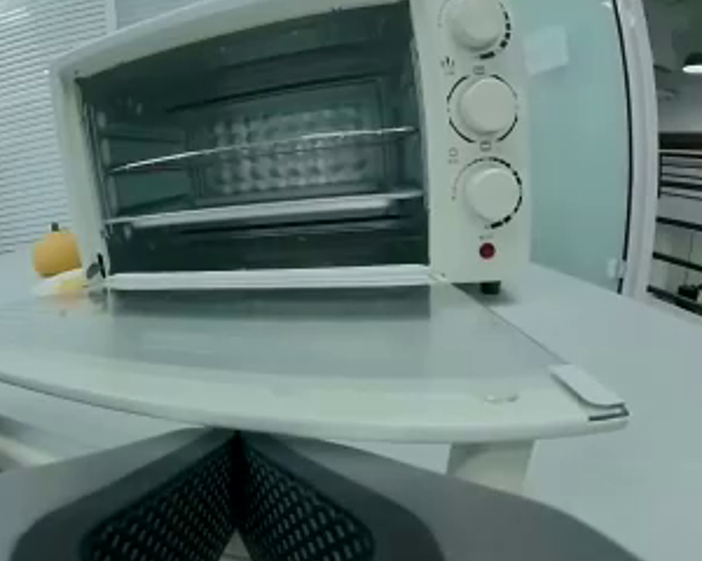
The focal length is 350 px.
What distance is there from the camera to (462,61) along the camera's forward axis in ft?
0.76

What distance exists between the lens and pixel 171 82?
0.31 meters

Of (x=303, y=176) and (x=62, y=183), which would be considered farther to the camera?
(x=62, y=183)

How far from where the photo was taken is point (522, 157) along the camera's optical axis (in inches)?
9.96

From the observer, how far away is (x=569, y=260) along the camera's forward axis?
148.4cm

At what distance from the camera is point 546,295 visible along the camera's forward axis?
0.32 m

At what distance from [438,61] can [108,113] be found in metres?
0.32

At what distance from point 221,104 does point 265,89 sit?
0.08 meters

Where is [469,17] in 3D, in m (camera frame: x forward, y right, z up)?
(0.211, 0.091, 0.174)

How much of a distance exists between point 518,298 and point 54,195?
1059 mm

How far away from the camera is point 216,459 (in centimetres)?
9.0

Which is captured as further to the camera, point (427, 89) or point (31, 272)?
point (31, 272)

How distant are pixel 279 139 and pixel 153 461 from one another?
47.3cm

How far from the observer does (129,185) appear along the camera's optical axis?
1.073 feet

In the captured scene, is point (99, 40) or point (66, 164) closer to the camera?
point (99, 40)

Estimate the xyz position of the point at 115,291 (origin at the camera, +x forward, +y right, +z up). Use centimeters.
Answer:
(30.0, -23.3, -1.4)

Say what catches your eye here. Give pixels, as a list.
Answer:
- door (260,148)

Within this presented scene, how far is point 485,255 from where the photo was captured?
280mm
